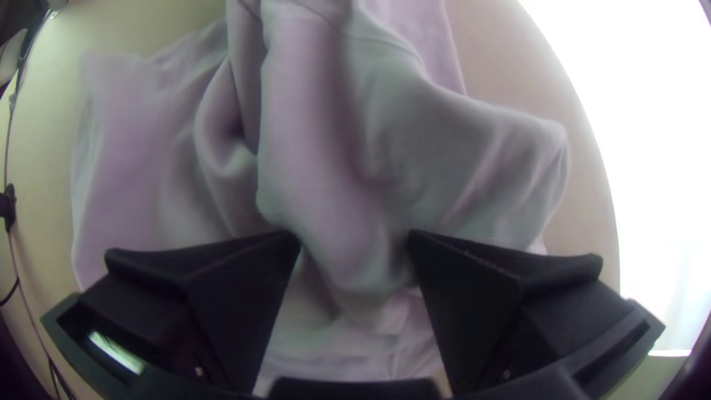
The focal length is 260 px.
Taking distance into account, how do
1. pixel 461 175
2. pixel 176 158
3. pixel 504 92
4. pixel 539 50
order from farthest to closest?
pixel 539 50
pixel 504 92
pixel 176 158
pixel 461 175

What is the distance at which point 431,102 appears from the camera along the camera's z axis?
0.317 feet

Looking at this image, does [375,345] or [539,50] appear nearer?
[375,345]

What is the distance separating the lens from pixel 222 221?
0.115m

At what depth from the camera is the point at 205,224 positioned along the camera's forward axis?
11.7cm

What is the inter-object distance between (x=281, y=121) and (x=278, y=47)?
0.034 m

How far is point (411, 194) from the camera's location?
4.17 inches

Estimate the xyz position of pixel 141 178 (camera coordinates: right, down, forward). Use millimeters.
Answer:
(-135, 6, 118)

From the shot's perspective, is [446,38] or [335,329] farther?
[446,38]

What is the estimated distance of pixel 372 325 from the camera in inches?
4.35

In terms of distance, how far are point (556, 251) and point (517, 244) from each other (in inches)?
5.38

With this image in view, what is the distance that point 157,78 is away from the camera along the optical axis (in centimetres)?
13.2

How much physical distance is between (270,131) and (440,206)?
76mm

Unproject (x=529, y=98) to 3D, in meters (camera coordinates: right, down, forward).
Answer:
(0.174, -0.072, 0.206)

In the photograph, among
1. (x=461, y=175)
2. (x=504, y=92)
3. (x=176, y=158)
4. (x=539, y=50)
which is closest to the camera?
(x=461, y=175)

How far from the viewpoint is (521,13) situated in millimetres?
253

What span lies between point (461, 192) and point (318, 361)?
0.126 metres

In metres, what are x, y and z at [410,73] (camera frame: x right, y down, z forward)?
(0.022, -0.040, 0.098)

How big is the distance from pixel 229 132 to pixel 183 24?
0.411ft

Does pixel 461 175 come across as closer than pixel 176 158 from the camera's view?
Yes

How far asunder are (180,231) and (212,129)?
6.4cm

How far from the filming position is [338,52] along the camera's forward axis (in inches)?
4.17

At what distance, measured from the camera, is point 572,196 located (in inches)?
7.75
